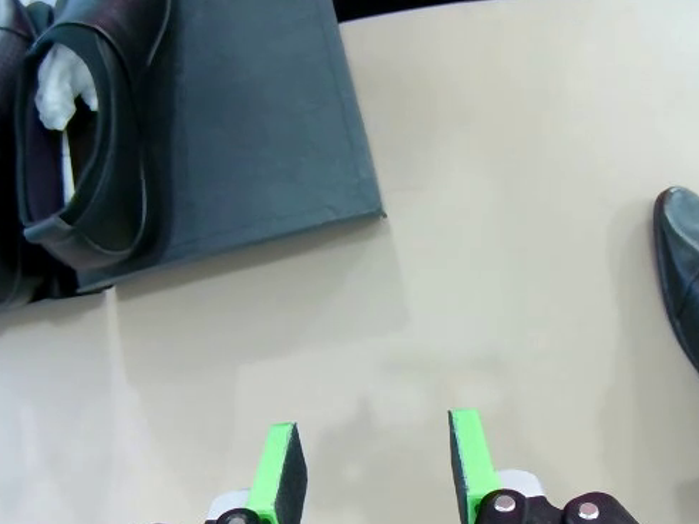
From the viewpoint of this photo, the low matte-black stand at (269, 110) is 32.0 cm away.
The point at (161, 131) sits 32.6 cm from the camera.
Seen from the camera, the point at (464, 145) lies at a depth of 38.3 cm.
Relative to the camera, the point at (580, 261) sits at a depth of 34.8 cm.
